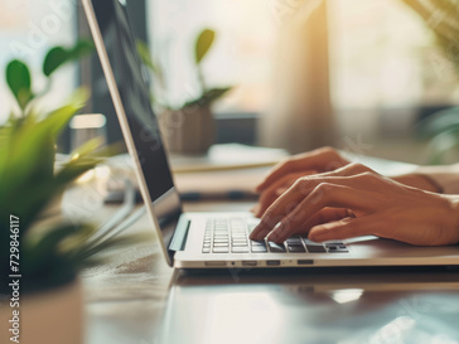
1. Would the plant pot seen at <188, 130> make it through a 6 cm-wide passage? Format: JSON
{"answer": false}
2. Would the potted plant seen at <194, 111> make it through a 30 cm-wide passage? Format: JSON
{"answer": true}
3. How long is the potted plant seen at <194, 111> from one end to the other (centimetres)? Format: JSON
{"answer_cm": 21}
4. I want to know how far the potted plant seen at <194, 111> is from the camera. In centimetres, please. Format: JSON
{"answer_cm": 156}
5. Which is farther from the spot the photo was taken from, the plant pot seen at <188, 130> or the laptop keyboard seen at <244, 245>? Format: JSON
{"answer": "plant pot"}
